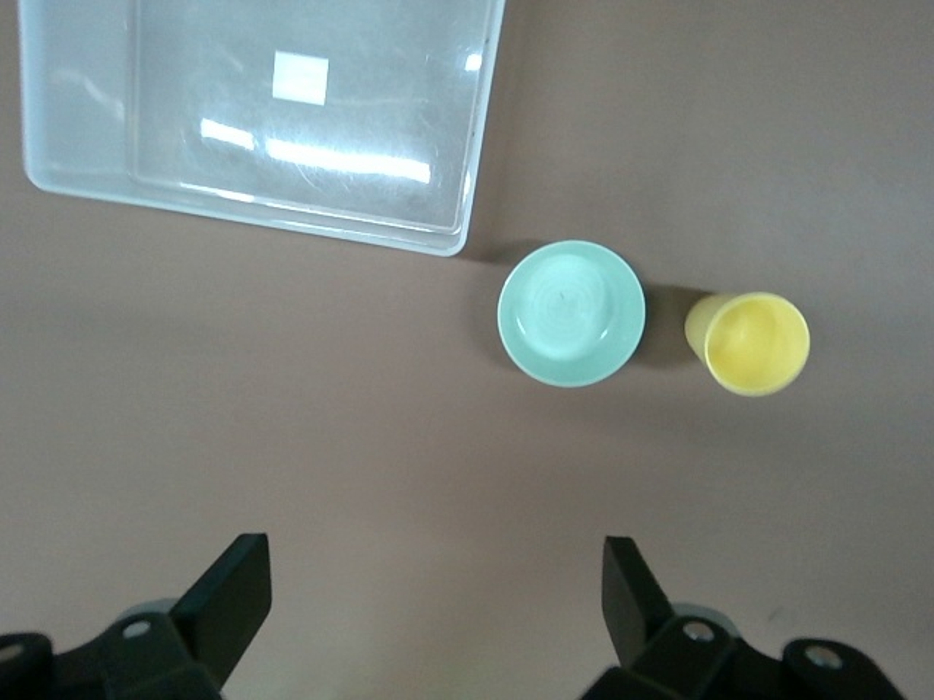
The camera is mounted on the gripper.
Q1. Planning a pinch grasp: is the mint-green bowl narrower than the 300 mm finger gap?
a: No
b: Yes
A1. b

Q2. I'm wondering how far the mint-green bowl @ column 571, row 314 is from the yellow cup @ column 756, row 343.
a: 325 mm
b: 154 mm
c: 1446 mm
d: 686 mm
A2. b

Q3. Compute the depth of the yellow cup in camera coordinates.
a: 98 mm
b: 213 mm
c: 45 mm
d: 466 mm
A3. d

